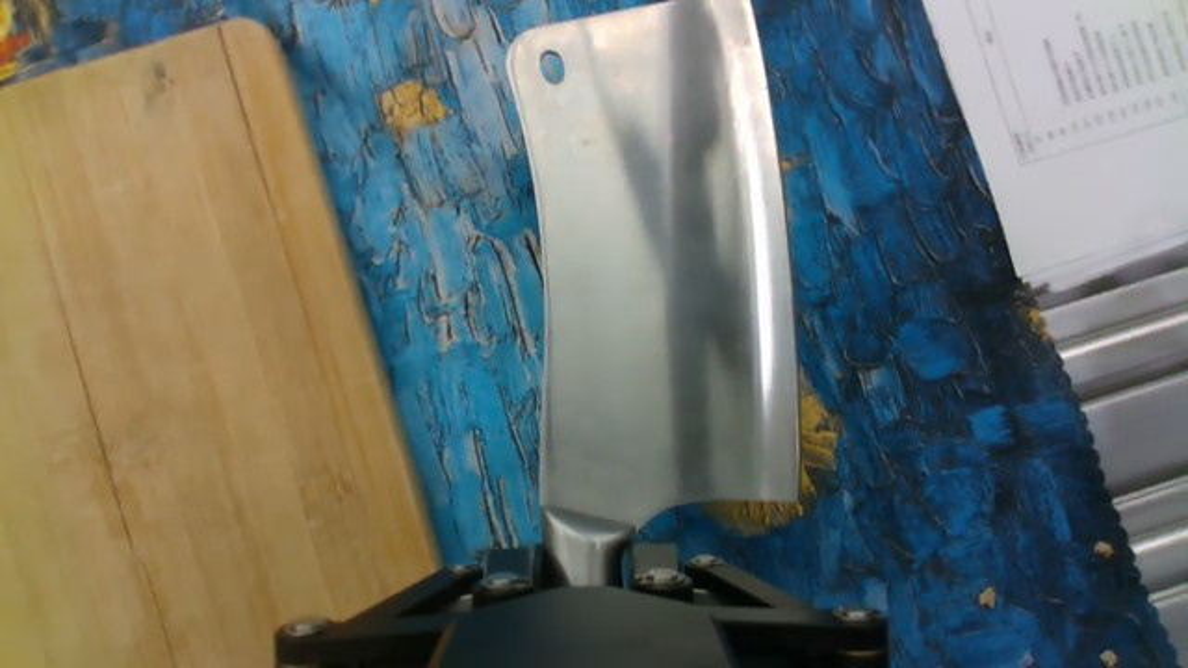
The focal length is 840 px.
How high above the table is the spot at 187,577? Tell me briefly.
Measured up from the table, the spot at 187,577 is at 0.015 metres.
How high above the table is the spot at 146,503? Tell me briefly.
Relative to the table, the height of the spot at 146,503 is 0.015 metres.
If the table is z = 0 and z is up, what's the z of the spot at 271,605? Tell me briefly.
Relative to the table, the height of the spot at 271,605 is 0.015 metres.
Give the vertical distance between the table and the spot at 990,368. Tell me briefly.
Relative to the table, the height of the spot at 990,368 is 0.000 metres.
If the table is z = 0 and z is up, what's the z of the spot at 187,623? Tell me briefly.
The spot at 187,623 is 0.015 metres above the table.
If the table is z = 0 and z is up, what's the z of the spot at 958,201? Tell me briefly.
Measured up from the table, the spot at 958,201 is at 0.000 metres.
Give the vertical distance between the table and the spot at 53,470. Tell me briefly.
Measured up from the table, the spot at 53,470 is at 0.015 metres.
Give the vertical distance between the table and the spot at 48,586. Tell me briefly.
Relative to the table, the height of the spot at 48,586 is 0.015 metres.
